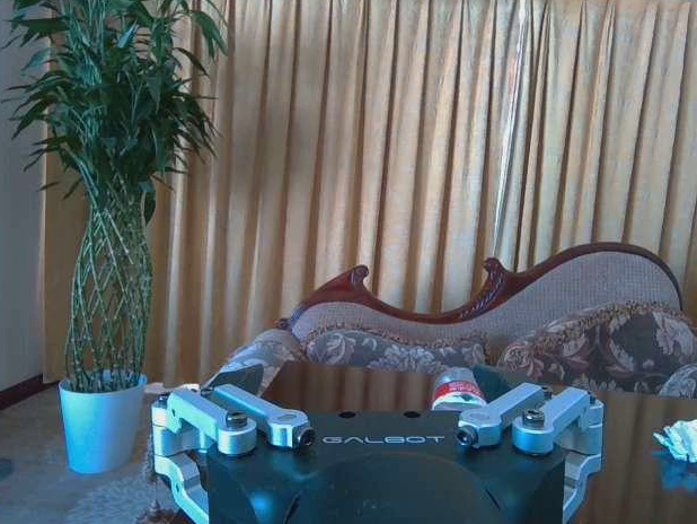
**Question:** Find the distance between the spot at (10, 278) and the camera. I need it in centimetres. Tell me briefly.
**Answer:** The estimated depth of the spot at (10, 278) from the camera is 229.0cm.

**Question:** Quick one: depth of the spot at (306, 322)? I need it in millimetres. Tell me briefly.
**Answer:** The estimated depth of the spot at (306, 322) from the camera is 1859mm.

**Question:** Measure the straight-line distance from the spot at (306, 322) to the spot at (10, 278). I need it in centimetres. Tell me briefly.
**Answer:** The spot at (306, 322) and the spot at (10, 278) sit about 165.1cm from each other.

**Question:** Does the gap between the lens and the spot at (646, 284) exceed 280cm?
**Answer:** no

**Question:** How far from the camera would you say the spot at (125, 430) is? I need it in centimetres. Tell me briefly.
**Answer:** The z-distance from the camera to the spot at (125, 430) is 181.5cm.

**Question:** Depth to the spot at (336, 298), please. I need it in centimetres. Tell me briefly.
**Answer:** The distance from the camera to the spot at (336, 298) is 190.2cm.

